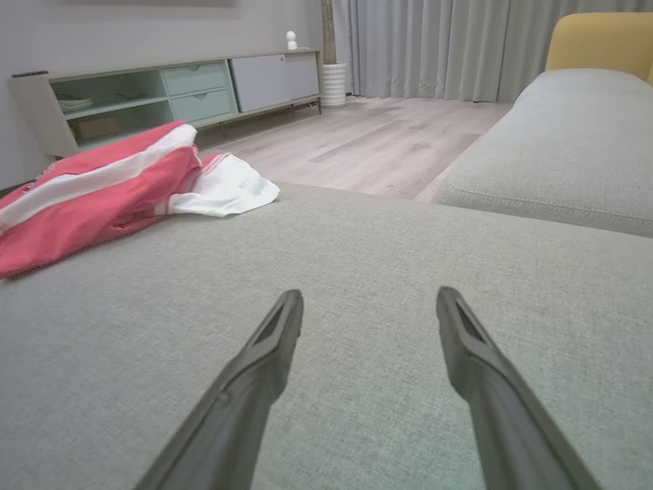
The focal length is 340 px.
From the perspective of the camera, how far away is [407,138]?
7.136ft

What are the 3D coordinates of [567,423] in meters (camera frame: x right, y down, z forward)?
(0.112, 0.083, 0.136)

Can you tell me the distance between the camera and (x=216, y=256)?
309 millimetres

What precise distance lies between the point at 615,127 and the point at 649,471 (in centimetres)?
79.6

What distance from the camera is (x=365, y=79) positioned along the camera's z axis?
12.800 ft

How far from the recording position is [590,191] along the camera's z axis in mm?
443

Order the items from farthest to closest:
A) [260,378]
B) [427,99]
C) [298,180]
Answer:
[427,99] → [298,180] → [260,378]

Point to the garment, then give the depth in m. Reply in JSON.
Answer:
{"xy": [92, 190], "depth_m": 0.378}

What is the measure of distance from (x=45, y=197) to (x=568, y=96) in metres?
1.33

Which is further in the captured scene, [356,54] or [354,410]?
[356,54]

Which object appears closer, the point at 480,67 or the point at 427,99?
the point at 480,67

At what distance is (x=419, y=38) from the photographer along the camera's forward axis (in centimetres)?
341.7

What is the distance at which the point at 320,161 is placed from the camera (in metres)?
1.89

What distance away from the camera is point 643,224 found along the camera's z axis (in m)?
0.39

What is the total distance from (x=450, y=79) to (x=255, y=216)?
12.015ft

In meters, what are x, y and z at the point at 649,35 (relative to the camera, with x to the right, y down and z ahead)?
(1.873, -1.241, 1.768)

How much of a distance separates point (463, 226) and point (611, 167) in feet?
1.18

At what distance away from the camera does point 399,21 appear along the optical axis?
3.46 meters
